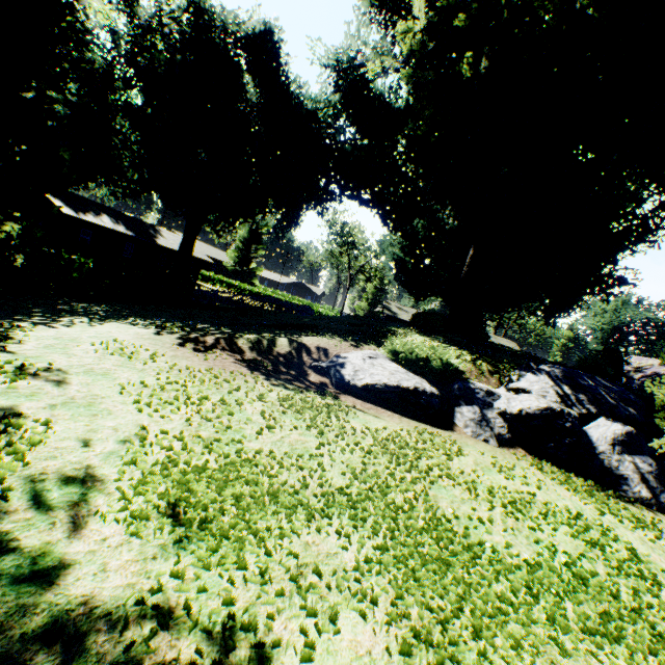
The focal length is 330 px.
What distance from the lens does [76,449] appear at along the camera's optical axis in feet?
12.8

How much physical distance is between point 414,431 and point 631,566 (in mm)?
4494

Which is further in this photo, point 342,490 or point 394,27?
point 394,27

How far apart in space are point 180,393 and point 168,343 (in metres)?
3.73

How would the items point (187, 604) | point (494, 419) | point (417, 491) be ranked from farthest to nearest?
point (494, 419) > point (417, 491) > point (187, 604)

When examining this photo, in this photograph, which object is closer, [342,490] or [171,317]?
[342,490]

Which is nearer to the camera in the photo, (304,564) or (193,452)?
(304,564)

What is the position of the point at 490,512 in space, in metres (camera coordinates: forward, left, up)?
(5.61, -2.67, -3.04)

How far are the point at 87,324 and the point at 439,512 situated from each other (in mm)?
10333

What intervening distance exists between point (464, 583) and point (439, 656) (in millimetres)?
1120

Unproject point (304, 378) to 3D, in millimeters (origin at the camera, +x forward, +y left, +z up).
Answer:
(10648, 882, -1481)

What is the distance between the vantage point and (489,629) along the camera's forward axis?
3.22 m

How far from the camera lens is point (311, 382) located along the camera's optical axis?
1039 cm

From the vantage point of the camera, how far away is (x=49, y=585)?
237cm

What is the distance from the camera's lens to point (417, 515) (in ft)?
15.9

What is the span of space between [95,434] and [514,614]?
5.37m

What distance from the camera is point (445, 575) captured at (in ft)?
12.5

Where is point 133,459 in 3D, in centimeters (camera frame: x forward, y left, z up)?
(397, 237, -152)

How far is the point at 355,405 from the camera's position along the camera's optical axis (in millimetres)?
9516

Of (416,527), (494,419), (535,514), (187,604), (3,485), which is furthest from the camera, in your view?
(494,419)

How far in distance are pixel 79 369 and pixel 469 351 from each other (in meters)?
13.6

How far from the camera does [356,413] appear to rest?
349 inches

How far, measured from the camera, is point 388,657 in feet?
8.70
